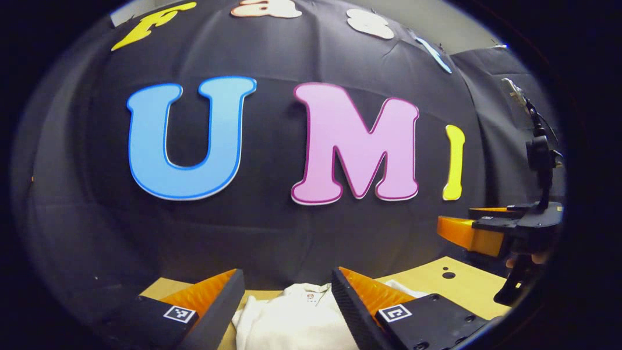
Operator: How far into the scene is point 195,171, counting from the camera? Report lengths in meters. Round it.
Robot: Point 195,171 sits about 0.33 m away.
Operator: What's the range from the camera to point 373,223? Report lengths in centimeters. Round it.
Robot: It's roughly 45 cm from the lens.
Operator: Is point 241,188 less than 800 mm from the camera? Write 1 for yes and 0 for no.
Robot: 1
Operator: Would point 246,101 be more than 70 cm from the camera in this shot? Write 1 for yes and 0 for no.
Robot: 0
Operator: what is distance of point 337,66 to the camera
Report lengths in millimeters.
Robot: The depth is 410 mm.
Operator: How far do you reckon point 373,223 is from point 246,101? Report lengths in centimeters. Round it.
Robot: Somewhere around 45 cm.
